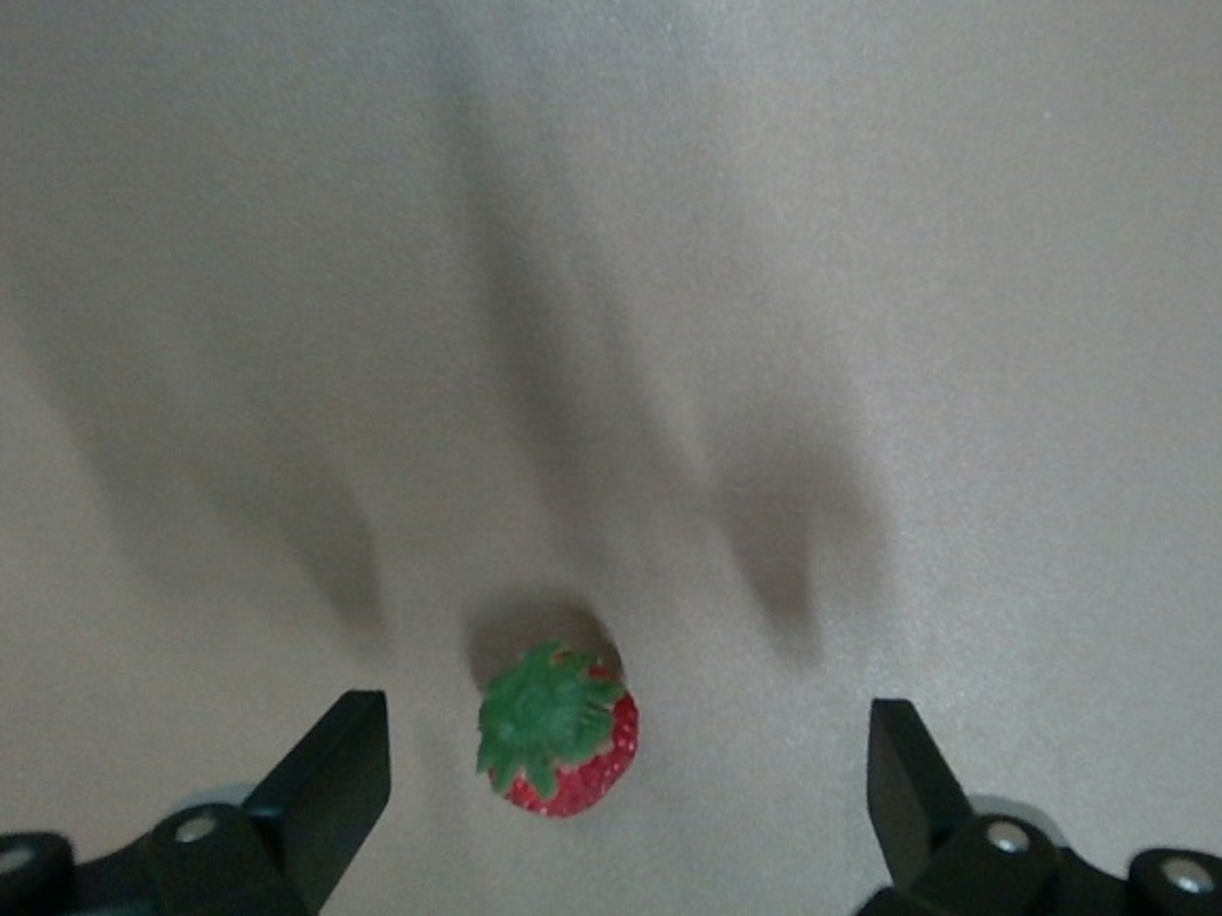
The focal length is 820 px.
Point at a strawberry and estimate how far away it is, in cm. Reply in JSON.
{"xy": [556, 716], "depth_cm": 15.3}
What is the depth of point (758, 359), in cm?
16.7
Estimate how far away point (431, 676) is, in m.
0.176
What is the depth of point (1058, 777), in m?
0.181
